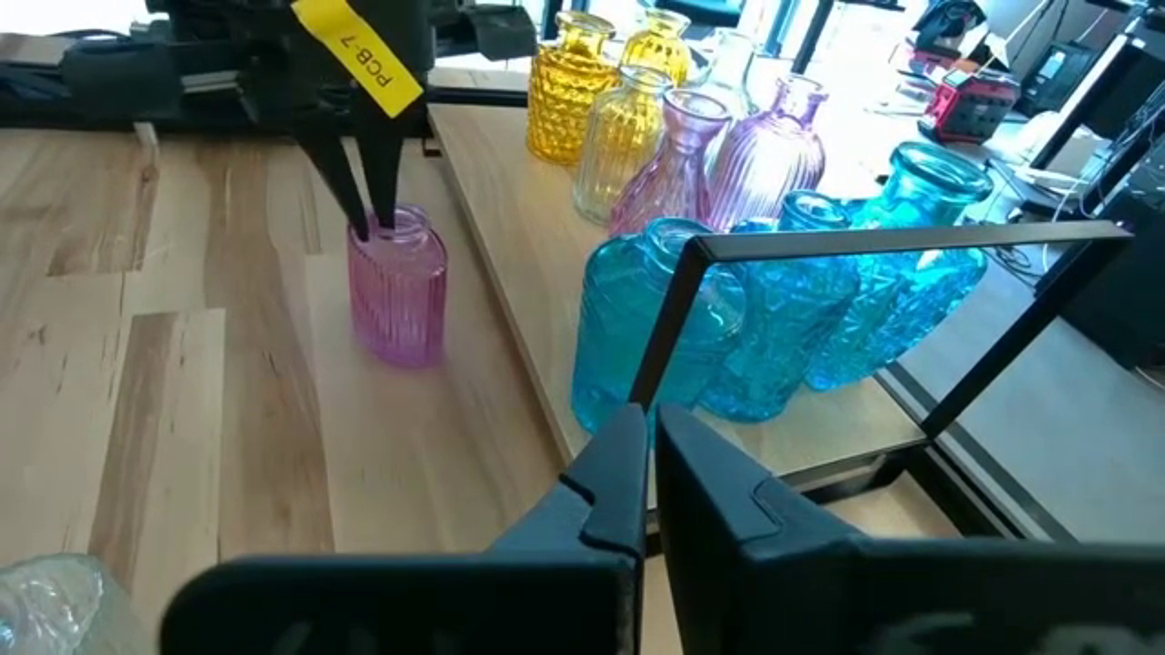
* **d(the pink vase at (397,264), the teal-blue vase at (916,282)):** 9.8 in
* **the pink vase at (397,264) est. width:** 2.0 in
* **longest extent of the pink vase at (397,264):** 3.5 in
